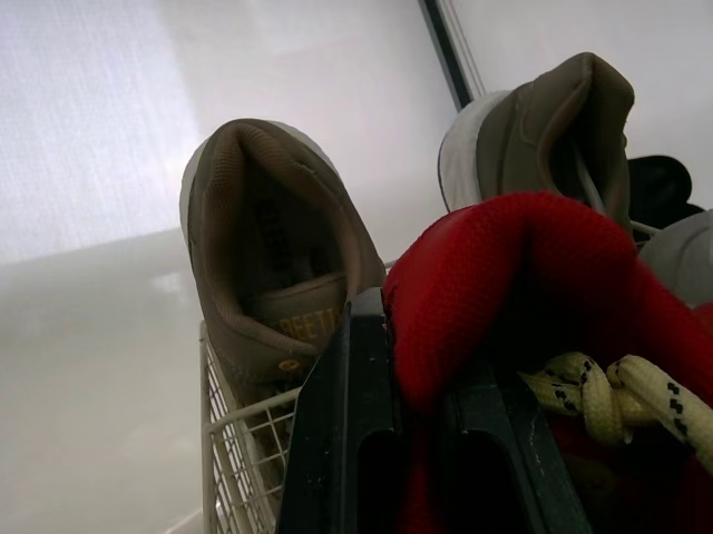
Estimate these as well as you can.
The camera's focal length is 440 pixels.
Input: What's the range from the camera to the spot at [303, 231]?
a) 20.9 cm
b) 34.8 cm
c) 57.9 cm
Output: a
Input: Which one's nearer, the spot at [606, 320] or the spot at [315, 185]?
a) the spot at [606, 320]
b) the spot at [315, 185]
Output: a
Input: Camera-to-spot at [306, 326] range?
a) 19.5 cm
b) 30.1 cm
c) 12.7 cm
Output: a
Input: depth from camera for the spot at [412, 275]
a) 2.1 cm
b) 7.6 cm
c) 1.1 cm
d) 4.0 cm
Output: b
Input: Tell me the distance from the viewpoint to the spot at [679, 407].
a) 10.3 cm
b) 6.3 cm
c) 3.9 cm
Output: b
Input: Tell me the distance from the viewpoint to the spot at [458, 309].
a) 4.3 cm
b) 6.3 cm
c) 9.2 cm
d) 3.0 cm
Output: b
